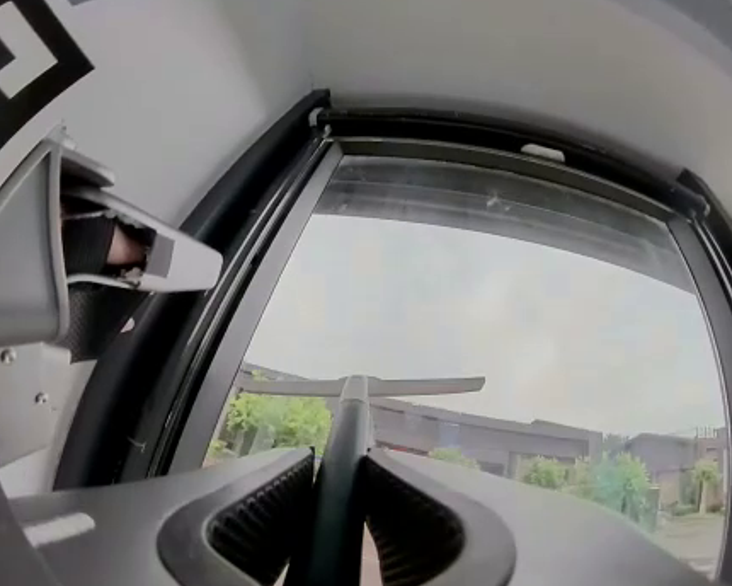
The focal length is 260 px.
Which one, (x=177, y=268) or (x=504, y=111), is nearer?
(x=177, y=268)

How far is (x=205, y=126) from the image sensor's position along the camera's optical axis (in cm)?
26.0

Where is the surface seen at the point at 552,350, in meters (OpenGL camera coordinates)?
(0.261, -0.073, -0.312)

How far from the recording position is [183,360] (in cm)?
19.8

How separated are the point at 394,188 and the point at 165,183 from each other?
1.222ft

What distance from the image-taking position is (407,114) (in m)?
0.40

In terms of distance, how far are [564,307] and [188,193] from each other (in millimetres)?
528

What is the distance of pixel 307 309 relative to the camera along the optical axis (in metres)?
0.37

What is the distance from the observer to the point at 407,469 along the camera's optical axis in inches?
2.91

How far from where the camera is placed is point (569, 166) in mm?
365

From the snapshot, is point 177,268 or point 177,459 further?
point 177,459

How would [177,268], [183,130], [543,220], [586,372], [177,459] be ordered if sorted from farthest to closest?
[543,220] > [586,372] > [183,130] > [177,459] > [177,268]

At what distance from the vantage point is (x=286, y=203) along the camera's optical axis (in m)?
0.34

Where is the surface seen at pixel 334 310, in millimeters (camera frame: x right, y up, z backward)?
(-45, -25, -365)

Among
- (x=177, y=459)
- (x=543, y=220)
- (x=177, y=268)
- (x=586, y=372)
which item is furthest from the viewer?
(x=543, y=220)

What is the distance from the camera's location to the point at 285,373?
1.059ft

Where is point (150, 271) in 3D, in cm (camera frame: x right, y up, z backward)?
(-9.3, 1.2, -9.2)

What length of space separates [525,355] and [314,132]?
496 mm

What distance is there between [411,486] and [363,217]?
0.43 meters

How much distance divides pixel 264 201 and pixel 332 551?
0.34 metres

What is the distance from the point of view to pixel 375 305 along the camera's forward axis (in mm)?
365

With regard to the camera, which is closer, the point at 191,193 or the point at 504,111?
the point at 191,193

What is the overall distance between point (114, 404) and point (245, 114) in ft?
1.31
